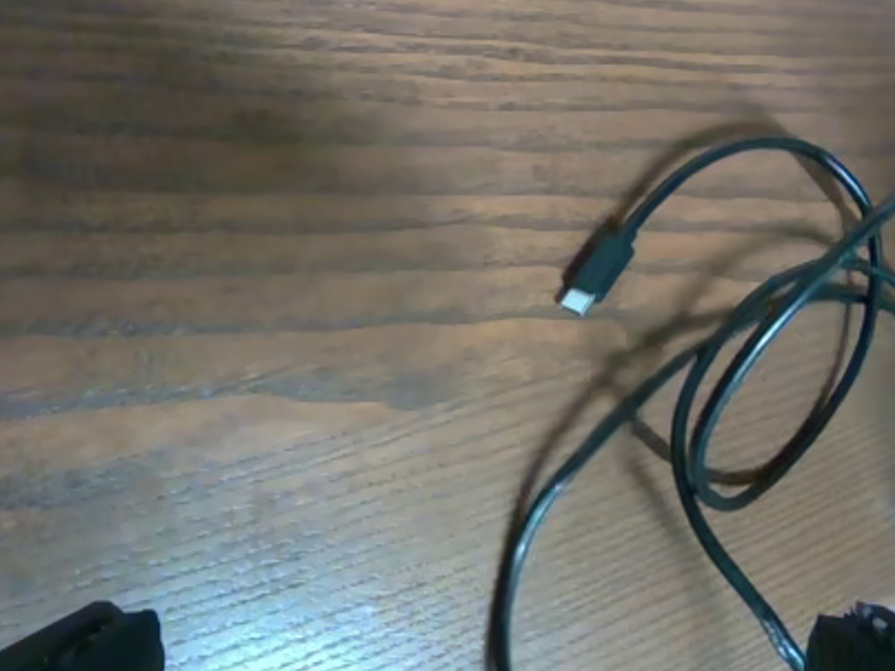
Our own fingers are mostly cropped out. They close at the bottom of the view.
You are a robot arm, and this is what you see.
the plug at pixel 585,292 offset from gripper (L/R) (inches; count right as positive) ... 1
